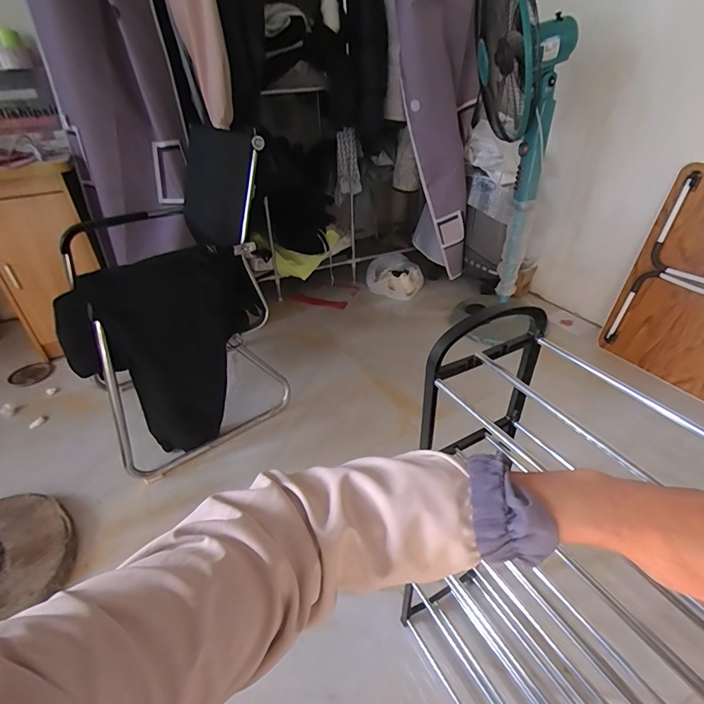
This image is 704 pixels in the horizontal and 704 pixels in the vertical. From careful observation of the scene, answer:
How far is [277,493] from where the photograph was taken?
0.975 feet

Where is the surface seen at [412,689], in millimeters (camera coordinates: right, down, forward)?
(115, 639, 775)

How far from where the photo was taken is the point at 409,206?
250.2 cm

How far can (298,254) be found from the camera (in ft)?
6.393

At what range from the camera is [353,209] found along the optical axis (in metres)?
1.970

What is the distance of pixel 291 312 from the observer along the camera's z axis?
6.305ft

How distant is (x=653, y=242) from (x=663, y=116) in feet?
1.475

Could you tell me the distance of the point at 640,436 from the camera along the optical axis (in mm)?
1331

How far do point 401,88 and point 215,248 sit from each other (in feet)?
3.840

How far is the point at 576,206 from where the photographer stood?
69.80 inches

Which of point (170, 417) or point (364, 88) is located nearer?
point (170, 417)

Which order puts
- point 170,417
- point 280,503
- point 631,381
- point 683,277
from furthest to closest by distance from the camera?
1. point 631,381
2. point 683,277
3. point 170,417
4. point 280,503

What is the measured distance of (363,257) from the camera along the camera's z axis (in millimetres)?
2160

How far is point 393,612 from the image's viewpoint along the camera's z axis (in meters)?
0.857

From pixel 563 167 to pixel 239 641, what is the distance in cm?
208.1

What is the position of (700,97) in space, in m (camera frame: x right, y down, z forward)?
(1.148, -0.837, 1.345)

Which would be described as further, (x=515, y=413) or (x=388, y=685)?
(x=388, y=685)

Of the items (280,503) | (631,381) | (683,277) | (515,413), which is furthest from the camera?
(631,381)

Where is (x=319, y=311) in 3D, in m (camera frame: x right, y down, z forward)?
(-0.153, -0.193, 1.942)

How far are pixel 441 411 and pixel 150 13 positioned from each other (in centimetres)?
180.4

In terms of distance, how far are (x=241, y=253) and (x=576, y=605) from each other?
3.693 feet

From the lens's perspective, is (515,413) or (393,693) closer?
(515,413)

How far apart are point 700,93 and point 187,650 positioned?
1.945m
